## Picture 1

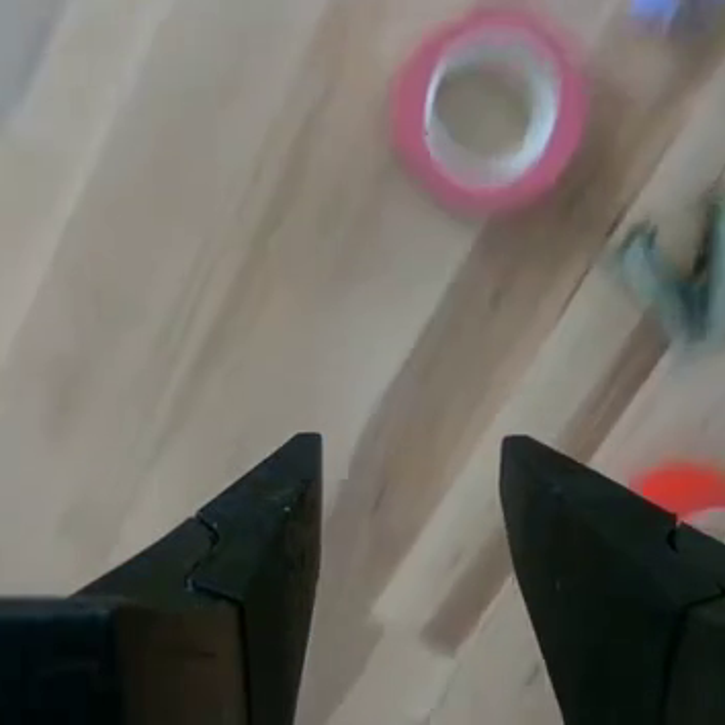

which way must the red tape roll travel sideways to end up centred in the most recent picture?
left
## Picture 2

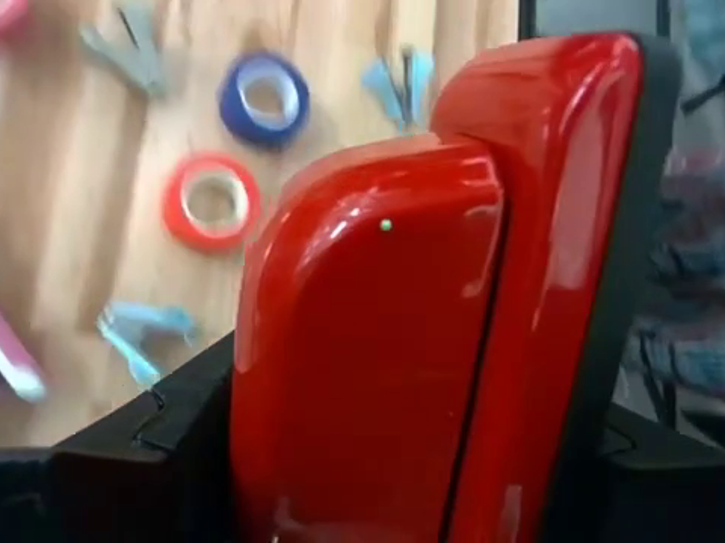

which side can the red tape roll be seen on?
left
